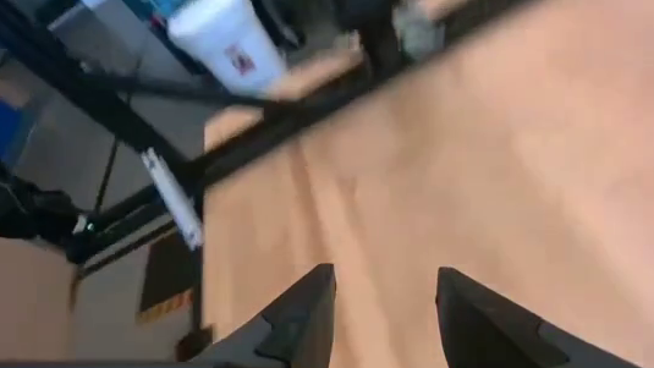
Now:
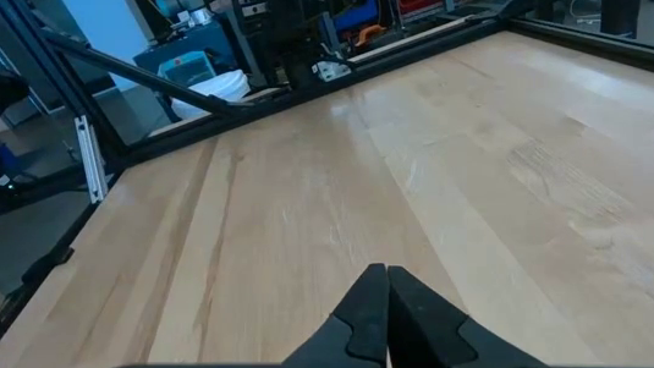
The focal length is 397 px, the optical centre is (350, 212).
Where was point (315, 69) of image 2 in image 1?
[396, 34]
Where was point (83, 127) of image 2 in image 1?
[154, 164]
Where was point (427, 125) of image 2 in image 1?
[593, 138]
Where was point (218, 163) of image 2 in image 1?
[322, 188]
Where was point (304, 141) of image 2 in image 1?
[425, 157]
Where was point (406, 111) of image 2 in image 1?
[550, 109]
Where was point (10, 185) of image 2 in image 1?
[89, 225]
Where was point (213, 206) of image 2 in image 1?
[355, 266]
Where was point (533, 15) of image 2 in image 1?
out of view
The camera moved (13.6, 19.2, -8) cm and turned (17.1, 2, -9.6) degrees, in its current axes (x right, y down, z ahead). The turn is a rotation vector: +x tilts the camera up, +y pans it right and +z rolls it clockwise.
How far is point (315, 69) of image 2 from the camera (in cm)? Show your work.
In image 1: (396, 34)
Lens distortion: small
Without the rotation = (396, 34) rotated by (-17.1, -2, 9.6) degrees = (396, 171)
Parallax in y = 171 − 69 = 102 px
Pixels from centre = 171 − 212 = -41 px
Depth = (focal length × move down − pixels from centre × move ahead) ÷ parallax = (397 × 19.2 − (-41) × (-8)) ÷ 102 = (7622.4 − 328) ÷ 102 = 7294.4 ÷ 102 = 71.5 cm
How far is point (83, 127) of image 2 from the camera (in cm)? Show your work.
In image 1: (154, 164)
Lens distortion: small
Without the rotation = (154, 164) rotated by (-17.1, -2, 9.6) degrees = (138, 249)
Parallax in y = 249 − 127 = 122 px
Pixels from centre = 249 − 212 = 37 px
Depth = (focal length × move down − pixels from centre × move ahead) ÷ parallax = (397 × 19.2 − 37 × (-8)) ÷ 122 = (7622.4 − (-296)) ÷ 122 = 7918.4 ÷ 122 = 64.9 cm
